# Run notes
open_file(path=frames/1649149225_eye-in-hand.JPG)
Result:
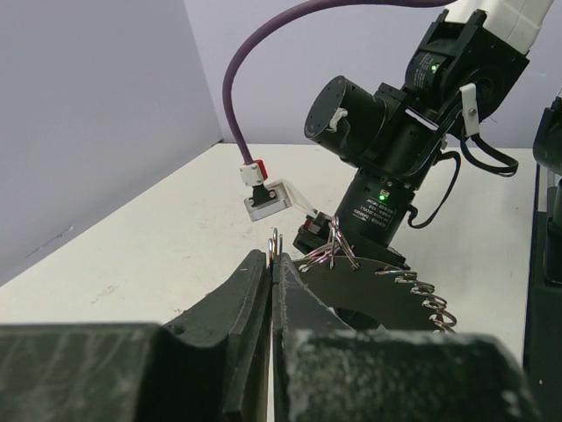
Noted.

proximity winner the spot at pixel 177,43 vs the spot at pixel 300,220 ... the spot at pixel 300,220
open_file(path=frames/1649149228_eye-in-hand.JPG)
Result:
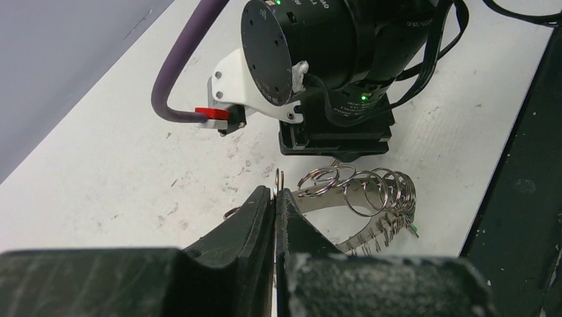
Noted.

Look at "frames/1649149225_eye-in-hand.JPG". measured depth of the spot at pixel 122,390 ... 31 millimetres
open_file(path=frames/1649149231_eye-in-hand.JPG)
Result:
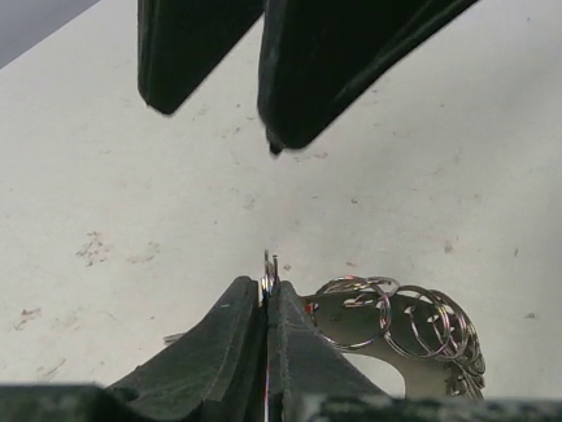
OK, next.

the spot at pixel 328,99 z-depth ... 118 millimetres
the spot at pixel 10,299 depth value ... 412 millimetres
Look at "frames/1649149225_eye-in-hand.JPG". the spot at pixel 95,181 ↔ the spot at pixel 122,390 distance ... 820 millimetres
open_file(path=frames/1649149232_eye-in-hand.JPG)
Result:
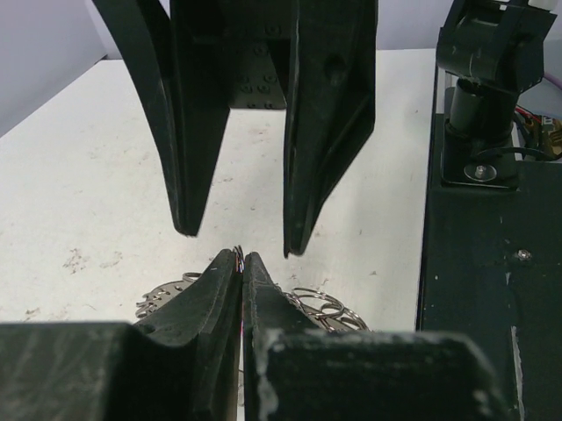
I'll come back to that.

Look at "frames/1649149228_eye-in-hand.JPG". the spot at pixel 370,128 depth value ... 273 millimetres
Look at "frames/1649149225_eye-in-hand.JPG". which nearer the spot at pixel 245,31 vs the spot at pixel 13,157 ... the spot at pixel 13,157
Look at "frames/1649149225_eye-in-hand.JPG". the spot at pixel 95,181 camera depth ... 764 millimetres
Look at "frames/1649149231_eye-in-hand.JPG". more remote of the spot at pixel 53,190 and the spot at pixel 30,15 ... the spot at pixel 30,15
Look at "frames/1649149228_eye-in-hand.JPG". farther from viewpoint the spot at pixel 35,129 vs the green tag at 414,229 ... the spot at pixel 35,129
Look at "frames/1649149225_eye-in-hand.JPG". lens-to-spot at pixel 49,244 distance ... 702 millimetres
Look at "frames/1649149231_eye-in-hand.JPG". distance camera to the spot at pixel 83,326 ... 380 millimetres
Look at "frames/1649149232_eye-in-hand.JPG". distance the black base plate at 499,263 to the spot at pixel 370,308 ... 117 millimetres
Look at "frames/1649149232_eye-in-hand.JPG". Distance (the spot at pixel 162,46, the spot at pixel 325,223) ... 274 millimetres
